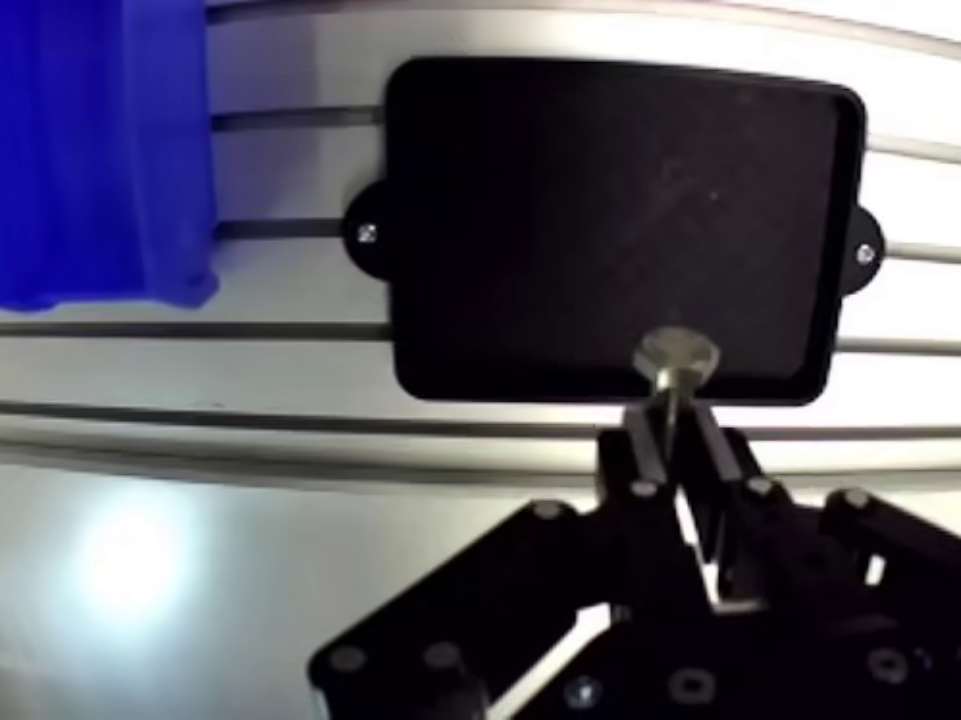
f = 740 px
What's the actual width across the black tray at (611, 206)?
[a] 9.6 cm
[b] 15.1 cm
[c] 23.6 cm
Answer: b
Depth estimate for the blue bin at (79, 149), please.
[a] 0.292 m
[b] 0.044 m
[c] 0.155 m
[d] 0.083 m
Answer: a
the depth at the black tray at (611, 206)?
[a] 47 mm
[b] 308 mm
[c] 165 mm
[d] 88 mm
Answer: b
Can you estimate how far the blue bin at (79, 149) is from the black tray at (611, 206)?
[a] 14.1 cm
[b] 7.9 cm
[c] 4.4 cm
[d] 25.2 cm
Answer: d
